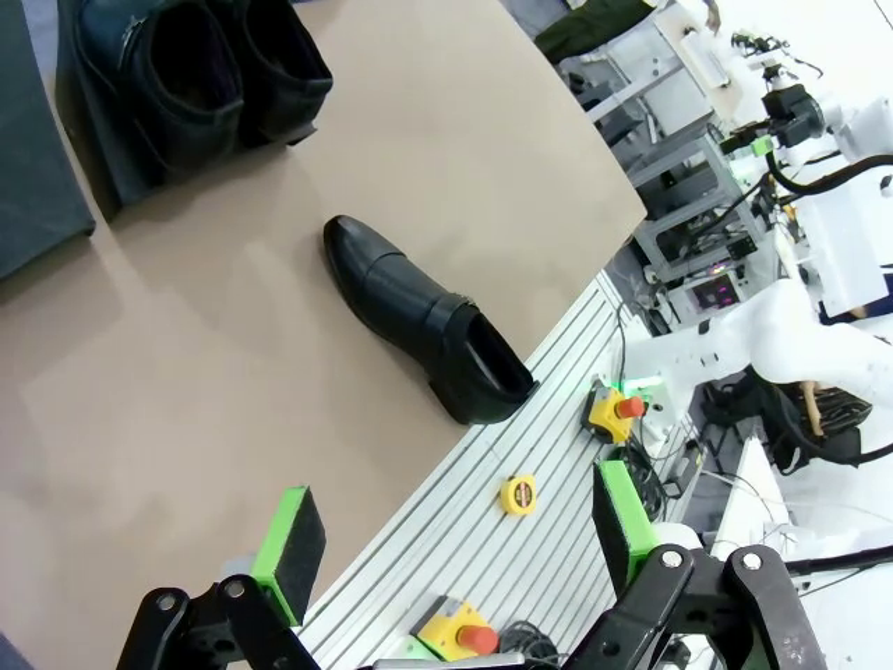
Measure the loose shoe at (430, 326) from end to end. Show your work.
Actual size ~ 27.0 cm
Edge pixels: (329, 220), (514, 414)
Size in the image = sqrt((514 - 329)**2 + (414 - 220)**2) = 268 px
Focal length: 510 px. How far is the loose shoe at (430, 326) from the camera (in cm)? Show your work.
Distance = focal length * actual size / size in the image = 510 * 27.0 / 268 = 51.4 cm
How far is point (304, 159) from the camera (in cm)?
52.8
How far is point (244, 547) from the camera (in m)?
0.386
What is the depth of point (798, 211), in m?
2.414
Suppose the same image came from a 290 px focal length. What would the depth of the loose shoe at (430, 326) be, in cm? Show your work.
Distance = focal length * actual size / size in the image = 290 * 27.0 / 268 = 29.2 cm
